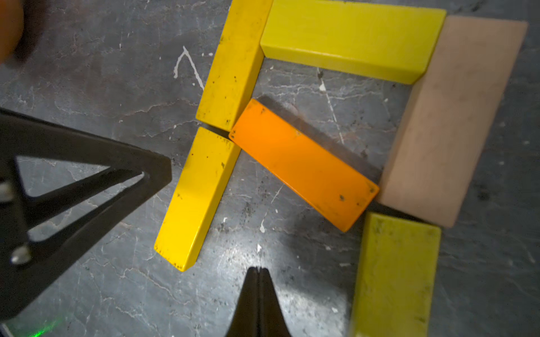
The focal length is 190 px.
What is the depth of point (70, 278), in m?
0.185
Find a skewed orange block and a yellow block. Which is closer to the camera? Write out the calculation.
Skewed orange block: pixel (334, 188), depth ≈ 10.2 cm
Yellow block: pixel (214, 152), depth ≈ 12.5 cm
Compare the depths: 10.2 < 12.5
Answer: skewed orange block
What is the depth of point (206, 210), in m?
0.126
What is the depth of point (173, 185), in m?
0.152
